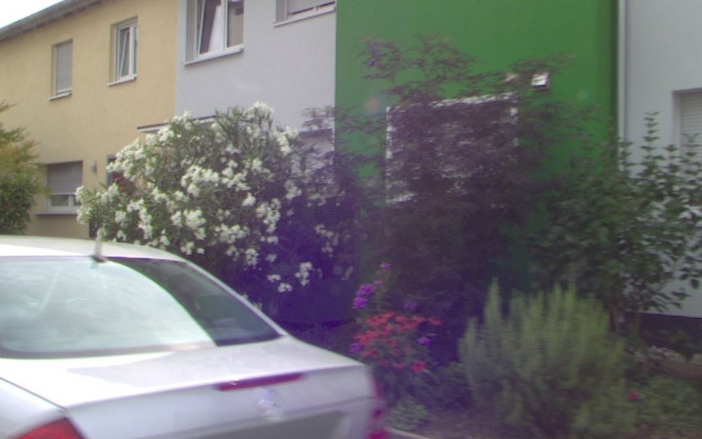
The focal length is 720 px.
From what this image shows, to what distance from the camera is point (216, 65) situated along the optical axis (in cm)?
1226

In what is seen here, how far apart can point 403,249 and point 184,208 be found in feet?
6.72

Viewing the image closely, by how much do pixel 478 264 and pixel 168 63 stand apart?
8.68 m

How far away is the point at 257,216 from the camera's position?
666 cm

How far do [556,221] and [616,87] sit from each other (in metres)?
1.91

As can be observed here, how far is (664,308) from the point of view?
7.32m

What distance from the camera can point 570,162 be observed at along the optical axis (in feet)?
24.9

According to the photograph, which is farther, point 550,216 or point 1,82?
point 1,82

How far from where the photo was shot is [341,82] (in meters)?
9.71

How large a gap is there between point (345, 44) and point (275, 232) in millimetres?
3843

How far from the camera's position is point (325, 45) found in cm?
1058

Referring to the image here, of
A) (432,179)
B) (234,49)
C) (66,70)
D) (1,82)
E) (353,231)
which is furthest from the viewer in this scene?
(1,82)

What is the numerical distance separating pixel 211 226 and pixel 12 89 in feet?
45.4

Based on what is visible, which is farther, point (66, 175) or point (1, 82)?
point (1, 82)

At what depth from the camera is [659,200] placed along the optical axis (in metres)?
6.05

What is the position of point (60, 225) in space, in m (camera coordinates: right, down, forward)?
(-6.54, 0.13, 15.82)

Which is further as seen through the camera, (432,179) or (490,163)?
(432,179)

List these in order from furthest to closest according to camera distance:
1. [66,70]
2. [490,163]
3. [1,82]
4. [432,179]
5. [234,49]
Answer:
[1,82] → [66,70] → [234,49] → [432,179] → [490,163]

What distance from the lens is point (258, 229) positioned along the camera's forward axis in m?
7.13

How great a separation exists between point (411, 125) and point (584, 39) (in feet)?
7.88

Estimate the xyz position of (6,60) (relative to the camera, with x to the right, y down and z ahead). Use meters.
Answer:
(-8.86, -3.94, 17.91)

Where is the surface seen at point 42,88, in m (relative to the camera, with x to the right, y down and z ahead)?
(-7.32, -2.99, 16.57)

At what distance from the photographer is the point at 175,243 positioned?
6.37 metres
